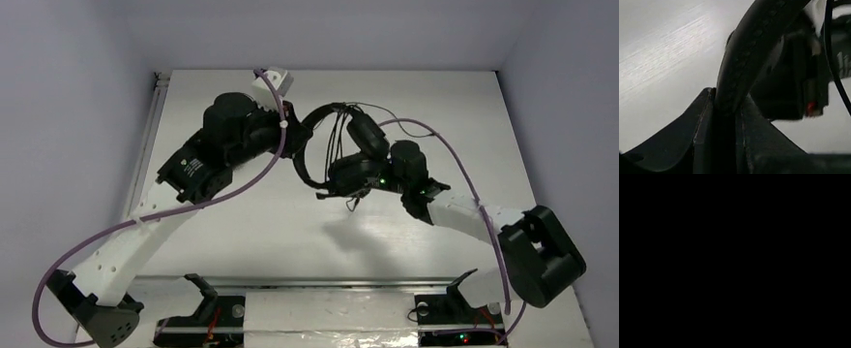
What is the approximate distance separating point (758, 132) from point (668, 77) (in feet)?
1.320

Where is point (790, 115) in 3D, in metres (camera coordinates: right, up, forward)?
(0.053, -0.027, 0.323)

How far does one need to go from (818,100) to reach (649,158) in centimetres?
25.2

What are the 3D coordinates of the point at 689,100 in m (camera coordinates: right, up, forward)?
(-0.066, -0.019, 0.482)

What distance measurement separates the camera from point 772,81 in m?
0.300

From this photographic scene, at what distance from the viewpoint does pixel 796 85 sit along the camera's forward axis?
29.5 cm

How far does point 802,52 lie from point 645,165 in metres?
0.225

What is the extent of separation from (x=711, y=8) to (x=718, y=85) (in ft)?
1.409

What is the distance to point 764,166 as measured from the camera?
0.034 meters

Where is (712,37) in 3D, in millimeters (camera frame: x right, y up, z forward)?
(-36, 77, 516)

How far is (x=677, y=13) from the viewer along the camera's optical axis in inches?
20.03

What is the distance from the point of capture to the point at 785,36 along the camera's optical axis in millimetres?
268

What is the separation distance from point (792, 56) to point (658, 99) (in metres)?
0.251

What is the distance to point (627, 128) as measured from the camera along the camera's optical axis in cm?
44.8

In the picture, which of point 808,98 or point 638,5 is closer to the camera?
point 808,98

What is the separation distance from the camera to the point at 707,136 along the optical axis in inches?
3.71

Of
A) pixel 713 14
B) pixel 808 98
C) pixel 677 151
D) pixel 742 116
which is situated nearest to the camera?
pixel 677 151

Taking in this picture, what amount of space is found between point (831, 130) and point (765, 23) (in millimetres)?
459

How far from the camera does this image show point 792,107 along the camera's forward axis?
315mm

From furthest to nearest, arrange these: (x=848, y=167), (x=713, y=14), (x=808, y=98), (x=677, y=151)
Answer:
(x=713, y=14) > (x=808, y=98) > (x=677, y=151) > (x=848, y=167)

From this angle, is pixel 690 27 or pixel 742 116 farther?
pixel 690 27

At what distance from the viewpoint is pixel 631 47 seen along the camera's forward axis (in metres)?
0.476
